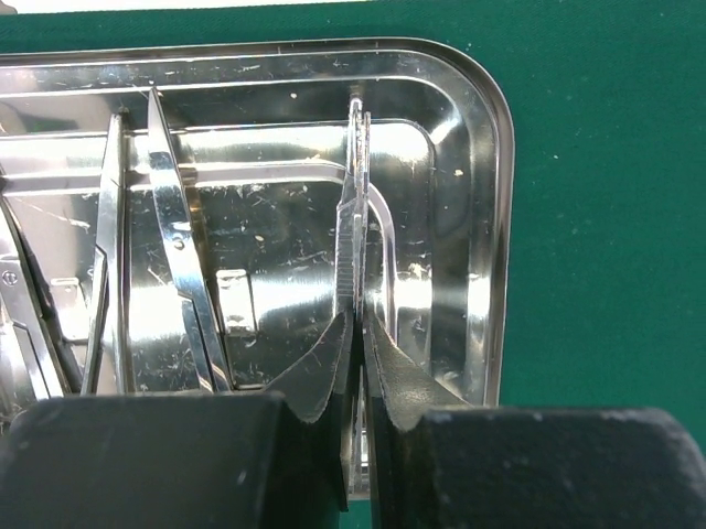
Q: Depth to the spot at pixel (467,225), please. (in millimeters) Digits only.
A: 151
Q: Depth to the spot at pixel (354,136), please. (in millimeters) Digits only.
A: 141
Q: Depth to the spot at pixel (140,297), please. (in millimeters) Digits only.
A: 155
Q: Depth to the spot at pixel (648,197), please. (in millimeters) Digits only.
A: 149
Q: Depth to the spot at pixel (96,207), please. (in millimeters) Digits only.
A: 145
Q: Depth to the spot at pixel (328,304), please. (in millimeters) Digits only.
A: 159
